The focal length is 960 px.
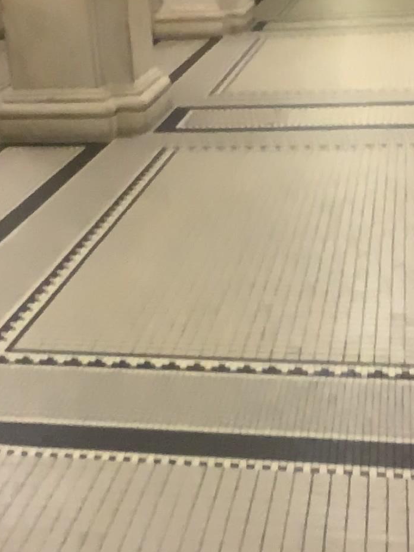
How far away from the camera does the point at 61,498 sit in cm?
228

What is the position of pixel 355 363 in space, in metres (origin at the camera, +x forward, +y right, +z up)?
(2.83, 0.44, -0.26)

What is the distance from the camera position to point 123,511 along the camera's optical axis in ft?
7.25

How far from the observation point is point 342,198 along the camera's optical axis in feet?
14.1

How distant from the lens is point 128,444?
2.48 metres

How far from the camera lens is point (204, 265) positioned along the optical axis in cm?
361

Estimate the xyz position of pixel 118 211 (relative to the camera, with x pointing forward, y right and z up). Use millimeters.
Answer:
(4260, -390, 284)

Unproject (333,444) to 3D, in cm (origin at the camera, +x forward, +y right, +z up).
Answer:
(243, 32, -43)

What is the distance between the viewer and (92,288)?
347cm

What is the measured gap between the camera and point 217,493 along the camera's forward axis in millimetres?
2260

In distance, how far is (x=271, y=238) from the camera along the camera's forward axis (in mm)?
3849

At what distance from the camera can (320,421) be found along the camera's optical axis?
254 cm
